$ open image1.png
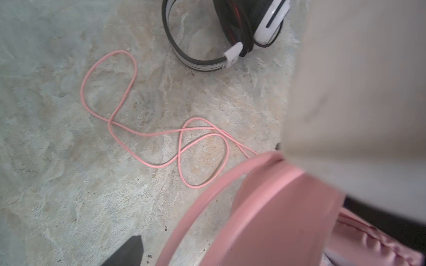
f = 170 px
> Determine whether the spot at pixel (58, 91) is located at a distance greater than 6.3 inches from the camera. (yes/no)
Yes
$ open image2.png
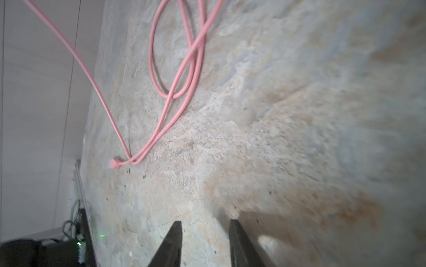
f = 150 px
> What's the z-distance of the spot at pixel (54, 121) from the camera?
Approximately 18 inches
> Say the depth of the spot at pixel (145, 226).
Approximately 7 inches
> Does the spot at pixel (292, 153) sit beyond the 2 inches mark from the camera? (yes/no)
Yes
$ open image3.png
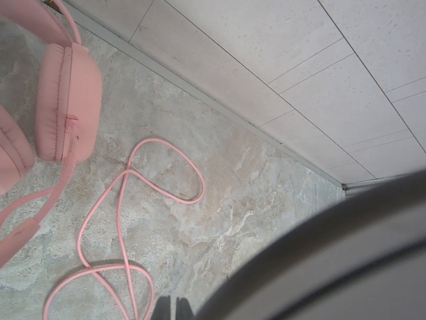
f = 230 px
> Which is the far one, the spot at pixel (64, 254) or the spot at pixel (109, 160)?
The spot at pixel (109, 160)
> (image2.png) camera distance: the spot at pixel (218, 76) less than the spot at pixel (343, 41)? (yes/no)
No
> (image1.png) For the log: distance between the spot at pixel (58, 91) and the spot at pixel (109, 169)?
Approximately 6 inches
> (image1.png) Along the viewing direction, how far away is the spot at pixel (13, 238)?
Approximately 9 inches
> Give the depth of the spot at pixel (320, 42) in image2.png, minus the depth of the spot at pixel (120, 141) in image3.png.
-9 inches
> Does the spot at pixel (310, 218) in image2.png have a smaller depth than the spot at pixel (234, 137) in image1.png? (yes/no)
Yes
